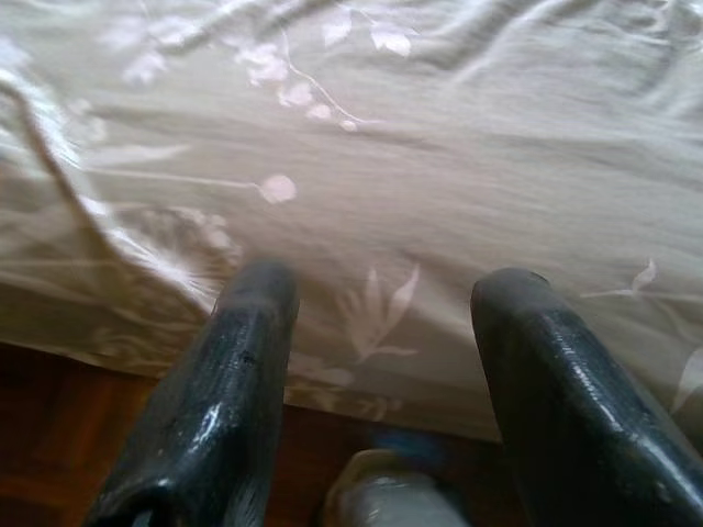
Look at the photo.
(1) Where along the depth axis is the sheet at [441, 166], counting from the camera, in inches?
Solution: 9.0
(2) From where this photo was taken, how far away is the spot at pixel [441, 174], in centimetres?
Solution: 22.7
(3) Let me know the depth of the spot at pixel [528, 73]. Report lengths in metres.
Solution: 0.254
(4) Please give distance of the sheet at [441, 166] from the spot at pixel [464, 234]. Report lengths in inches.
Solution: 1.5
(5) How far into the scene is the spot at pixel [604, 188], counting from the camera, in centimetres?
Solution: 23.0
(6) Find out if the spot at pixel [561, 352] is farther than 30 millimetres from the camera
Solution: yes
